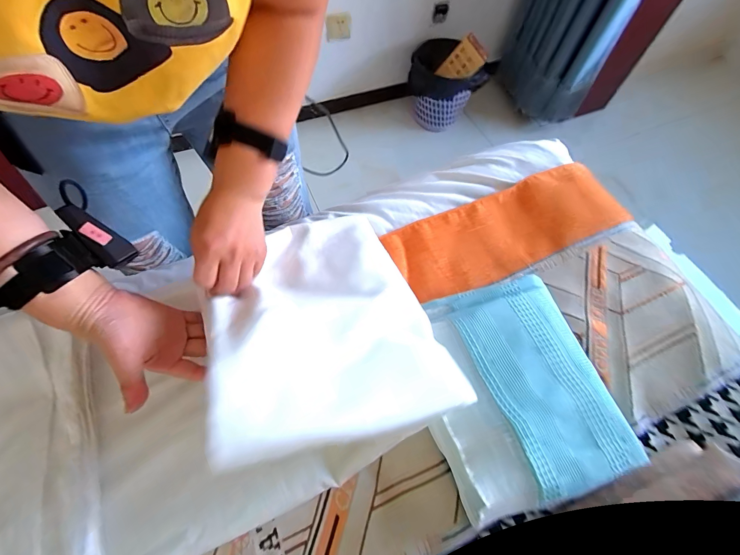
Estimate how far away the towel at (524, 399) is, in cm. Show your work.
Edge pixels: (472, 290), (563, 500)
Actual span ≈ 26.0 cm
Span in the image = √((563 - 472)² + (500 - 290)²) = 229 px
Focal length ≈ 330 px
Distance from the camera = focal length · actual span / span in the image = 330 · 26.0 / 229 = 37.5 cm
